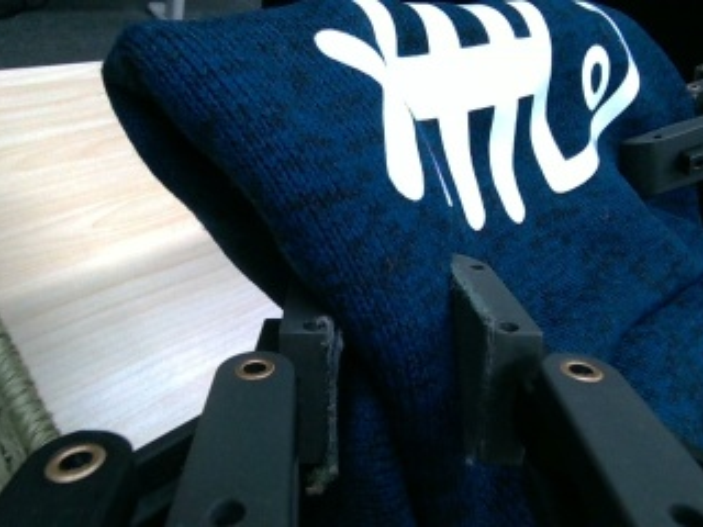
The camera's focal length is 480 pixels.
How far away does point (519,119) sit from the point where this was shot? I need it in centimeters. 15
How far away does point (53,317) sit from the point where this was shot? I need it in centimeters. 27
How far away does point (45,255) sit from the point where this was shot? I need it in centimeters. 29
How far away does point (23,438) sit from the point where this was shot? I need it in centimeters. 13
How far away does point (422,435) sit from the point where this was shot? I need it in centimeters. 9
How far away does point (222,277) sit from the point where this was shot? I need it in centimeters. 32
